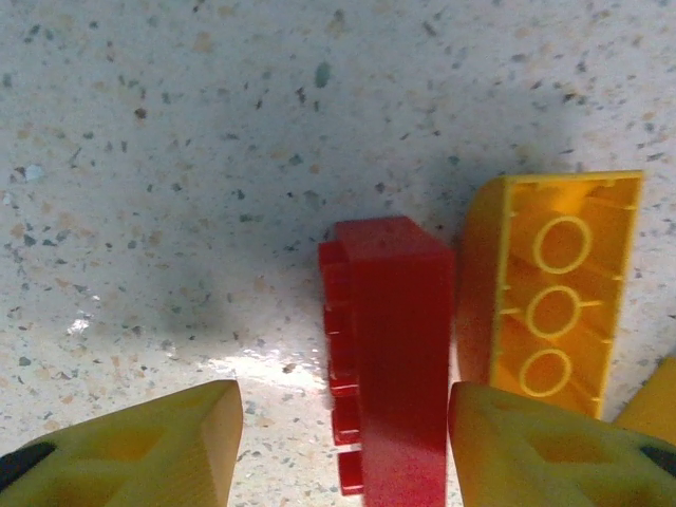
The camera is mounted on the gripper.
Input: Knock the red brick near (x=396, y=349) into the yellow brick near (x=555, y=296): which way does the yellow brick near (x=555, y=296) go on camera, left or right?
Output: right
Input: Which way would you flick the yellow brick near (x=555, y=296), left or right from the camera's view, to widen its gap to the red brick near (x=396, y=349)?
Output: right
